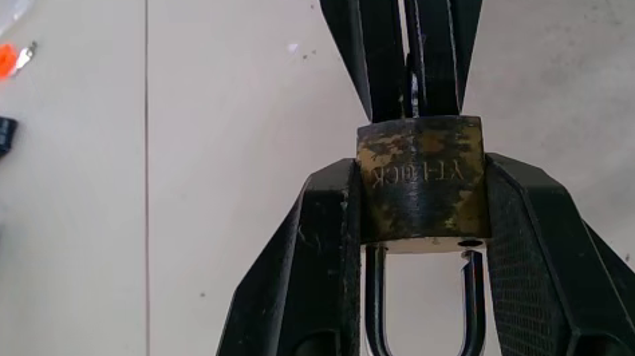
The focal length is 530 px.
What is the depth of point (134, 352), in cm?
21.9
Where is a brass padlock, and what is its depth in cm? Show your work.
Position in the image: (421, 189)
Opposite edges: (362, 182), (483, 176)
Span in pixels = √((483 − 362)² + (182 − 176)²) = 121 px
Real span ≈ 2.1 cm
Depth = focal length × real span ÷ span in pixels = 530 × 2.1 ÷ 121 = 9.2 cm
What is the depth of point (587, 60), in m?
0.166
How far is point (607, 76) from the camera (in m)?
0.160
